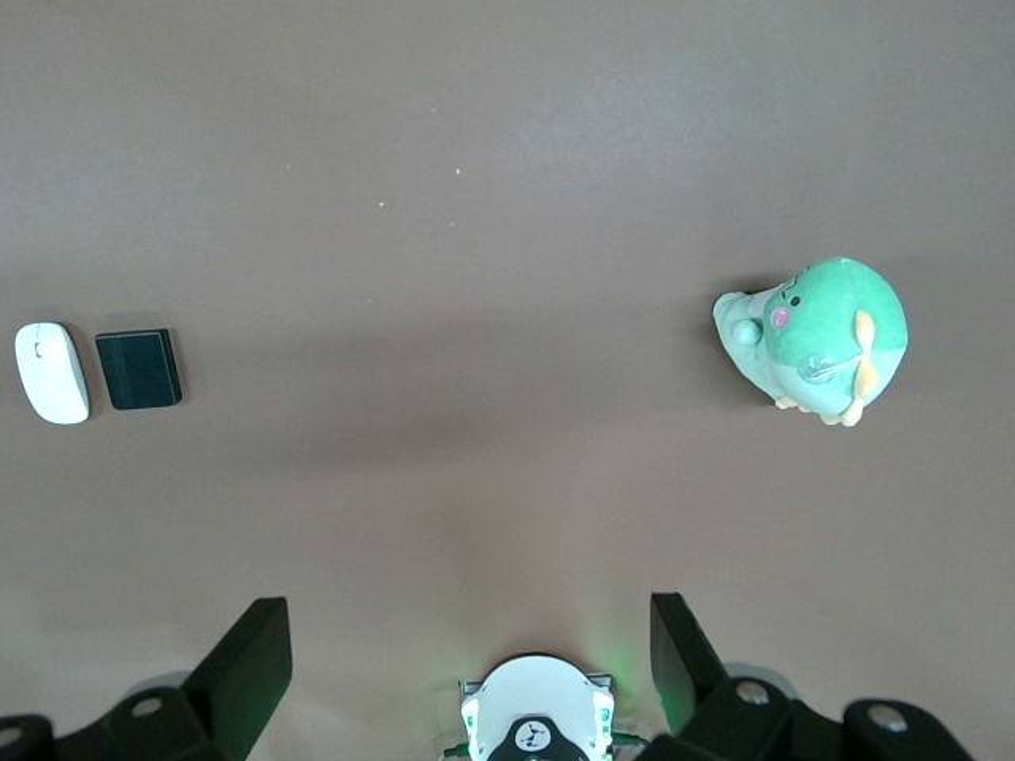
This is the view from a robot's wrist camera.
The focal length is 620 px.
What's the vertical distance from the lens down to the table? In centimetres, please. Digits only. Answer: 63.1
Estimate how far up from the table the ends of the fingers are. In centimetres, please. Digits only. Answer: 49.0
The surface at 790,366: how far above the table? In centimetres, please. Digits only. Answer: 15.5
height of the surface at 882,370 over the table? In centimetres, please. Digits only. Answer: 17.9
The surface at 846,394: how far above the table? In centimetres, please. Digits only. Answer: 17.2
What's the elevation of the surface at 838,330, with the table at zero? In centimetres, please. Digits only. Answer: 17.4
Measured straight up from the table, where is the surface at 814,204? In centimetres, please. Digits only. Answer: 0.0
